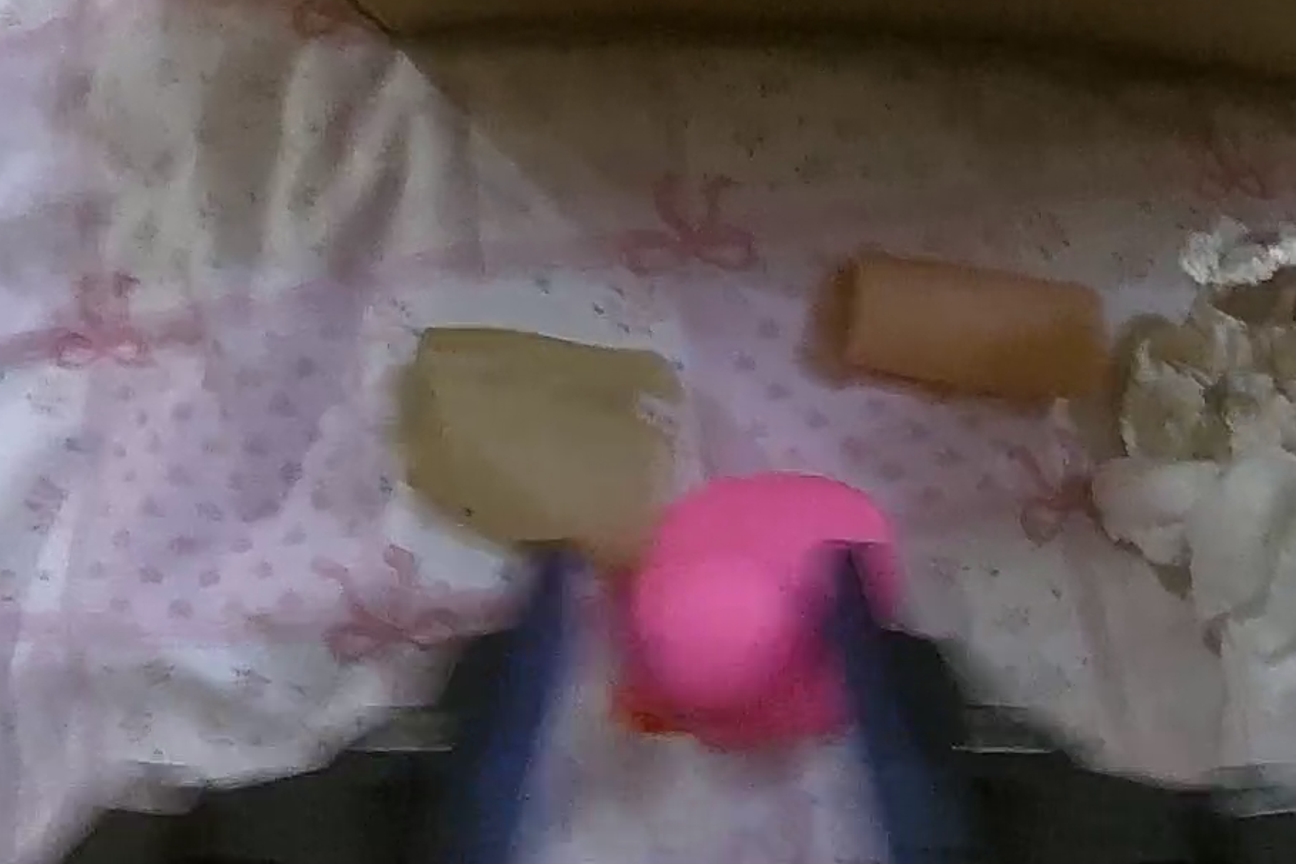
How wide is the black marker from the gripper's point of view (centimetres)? black marker not found
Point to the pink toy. (746, 605)
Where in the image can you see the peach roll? (967, 334)
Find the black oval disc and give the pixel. not in this picture
